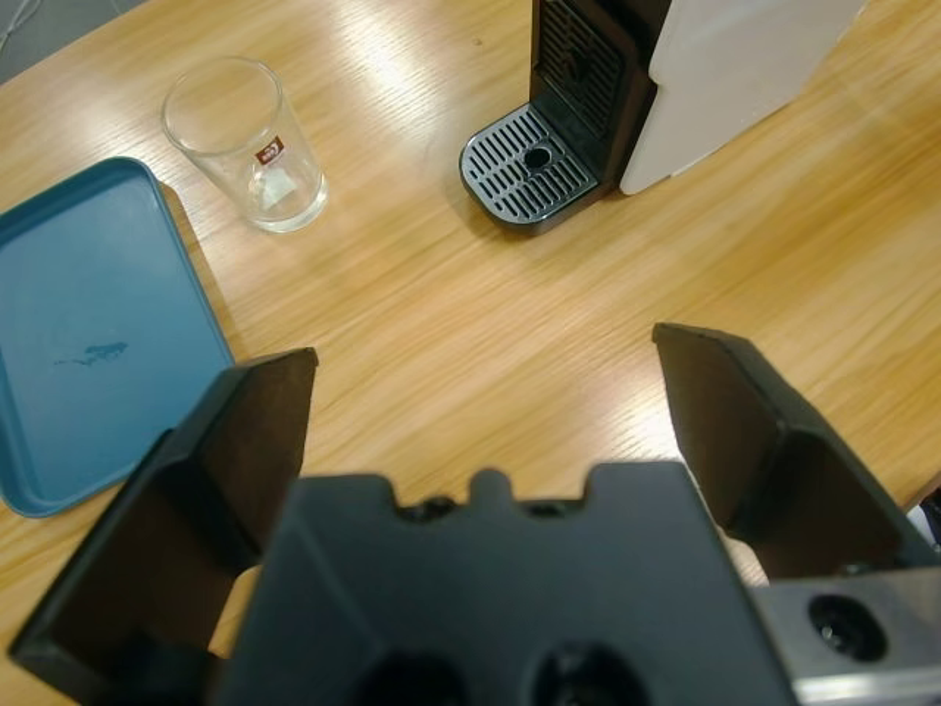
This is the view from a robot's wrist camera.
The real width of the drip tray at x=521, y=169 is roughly 7.4 cm.
